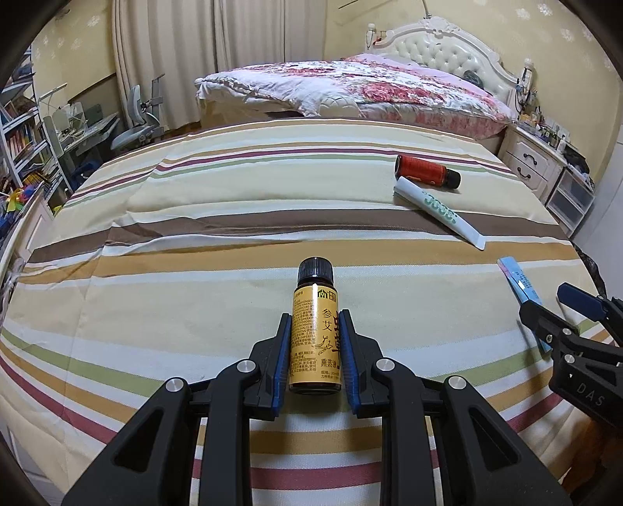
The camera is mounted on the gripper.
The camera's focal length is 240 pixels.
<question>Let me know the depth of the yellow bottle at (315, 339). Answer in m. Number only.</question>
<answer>0.100</answer>
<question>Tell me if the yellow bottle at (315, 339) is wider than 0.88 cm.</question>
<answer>yep</answer>
